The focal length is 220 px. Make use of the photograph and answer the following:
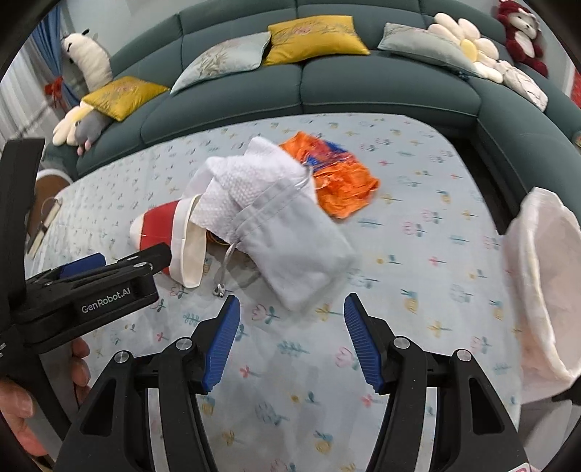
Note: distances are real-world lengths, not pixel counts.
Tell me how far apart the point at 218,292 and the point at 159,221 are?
0.299 feet

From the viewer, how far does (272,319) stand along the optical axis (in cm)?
17.8

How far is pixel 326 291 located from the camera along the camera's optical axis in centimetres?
18.3

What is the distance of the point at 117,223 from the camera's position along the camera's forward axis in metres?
0.286

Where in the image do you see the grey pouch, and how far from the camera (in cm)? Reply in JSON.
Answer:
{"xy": [290, 247], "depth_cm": 17.3}

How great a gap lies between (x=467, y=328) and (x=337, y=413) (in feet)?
0.420

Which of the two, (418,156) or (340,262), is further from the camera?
(418,156)

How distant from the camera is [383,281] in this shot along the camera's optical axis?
0.178 meters

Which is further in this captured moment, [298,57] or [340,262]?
[298,57]

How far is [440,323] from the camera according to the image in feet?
0.488

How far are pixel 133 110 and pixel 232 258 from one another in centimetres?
122.3

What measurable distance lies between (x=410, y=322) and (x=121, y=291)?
0.196m

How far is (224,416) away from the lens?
137 millimetres

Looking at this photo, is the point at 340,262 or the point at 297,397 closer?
the point at 297,397

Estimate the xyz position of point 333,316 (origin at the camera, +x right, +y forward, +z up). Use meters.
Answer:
(0.033, 0.171, -0.057)

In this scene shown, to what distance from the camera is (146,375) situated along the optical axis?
0.200 ft

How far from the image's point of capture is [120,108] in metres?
0.746

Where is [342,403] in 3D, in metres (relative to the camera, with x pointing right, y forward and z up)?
(0.037, 0.133, -0.117)
